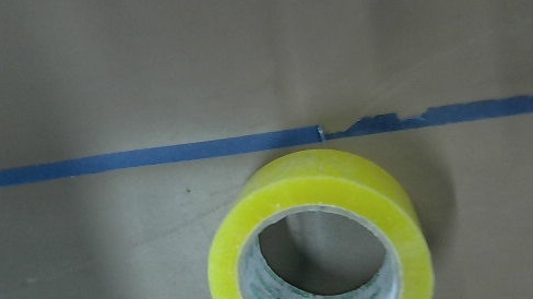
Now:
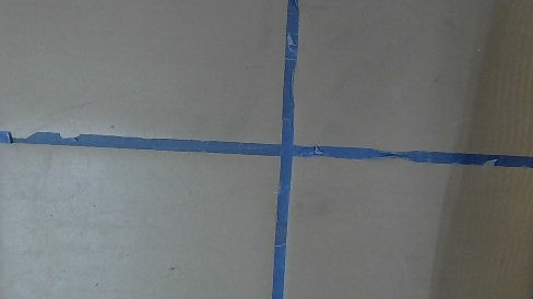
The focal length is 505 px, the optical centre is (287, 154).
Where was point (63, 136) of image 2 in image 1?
[403, 117]
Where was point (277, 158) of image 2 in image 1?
out of view
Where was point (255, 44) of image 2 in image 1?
out of view
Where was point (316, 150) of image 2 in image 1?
out of view
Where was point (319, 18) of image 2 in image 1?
out of view
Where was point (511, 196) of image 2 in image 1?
out of view
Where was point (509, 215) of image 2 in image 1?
out of view
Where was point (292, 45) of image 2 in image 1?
out of view
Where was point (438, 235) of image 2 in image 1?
out of view
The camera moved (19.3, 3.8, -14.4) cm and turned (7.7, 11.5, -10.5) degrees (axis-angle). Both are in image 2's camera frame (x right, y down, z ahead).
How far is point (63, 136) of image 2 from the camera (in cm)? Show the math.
In image 1: (403, 117)
Lens distortion: small
Corrected for the turn = (403, 117) rotated by (-7.7, -11.5, 10.5) degrees = (299, 197)
Shift in x = 299 − 63 = 236 px
Pixels from centre = 299 − 287 = 12 px
Depth = (focal length × move right − pixels from centre × move ahead) ÷ shift = (505 × 19.3 − 12 × (-14.4)) ÷ 236 = (9746.5 − (-172.8)) ÷ 236 = 9919.3 ÷ 236 = 42.0 cm
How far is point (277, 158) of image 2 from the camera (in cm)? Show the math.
In image 1: out of view, so can't triangulate
Depth by eye ≈ 43.2 cm
